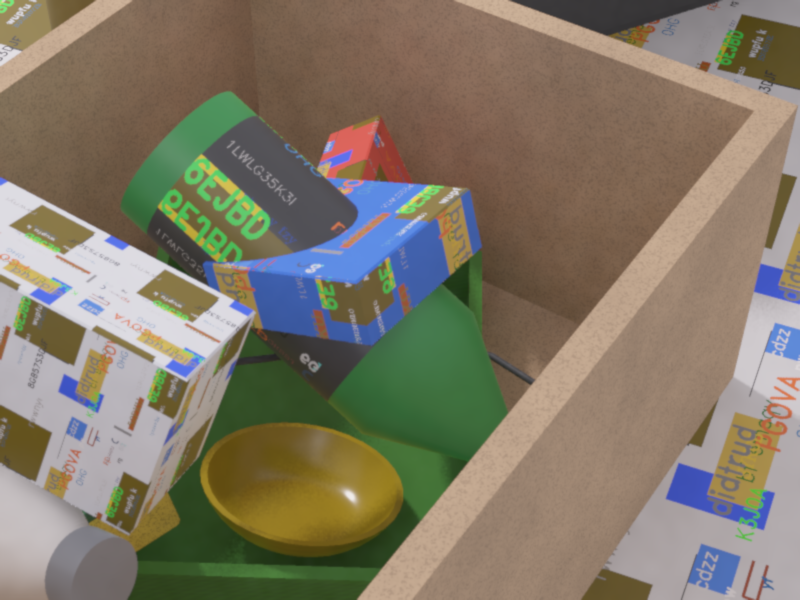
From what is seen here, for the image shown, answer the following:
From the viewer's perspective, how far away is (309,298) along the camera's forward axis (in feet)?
1.83

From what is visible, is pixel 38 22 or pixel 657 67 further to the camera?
pixel 38 22

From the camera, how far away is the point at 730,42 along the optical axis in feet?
3.10

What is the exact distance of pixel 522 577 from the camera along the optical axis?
544 millimetres

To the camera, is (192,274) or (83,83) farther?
(83,83)

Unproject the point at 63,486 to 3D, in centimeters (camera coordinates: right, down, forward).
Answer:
(-11.6, 6.4, 50.6)

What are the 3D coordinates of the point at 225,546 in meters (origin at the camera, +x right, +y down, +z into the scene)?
(-0.078, 0.111, 0.656)

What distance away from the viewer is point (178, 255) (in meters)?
0.59

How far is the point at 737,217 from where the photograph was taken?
1.987 feet

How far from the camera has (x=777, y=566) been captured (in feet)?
2.15

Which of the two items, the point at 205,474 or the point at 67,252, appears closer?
the point at 67,252

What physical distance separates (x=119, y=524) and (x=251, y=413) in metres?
0.21

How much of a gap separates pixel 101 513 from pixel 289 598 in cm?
13.6

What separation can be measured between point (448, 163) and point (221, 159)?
0.19 metres

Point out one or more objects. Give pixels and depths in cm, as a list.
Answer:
- bottle (291, 208): 57.6 cm

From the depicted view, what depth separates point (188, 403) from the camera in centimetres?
49.2

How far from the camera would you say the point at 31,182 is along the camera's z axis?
26.18 inches

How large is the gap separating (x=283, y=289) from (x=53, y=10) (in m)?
0.30
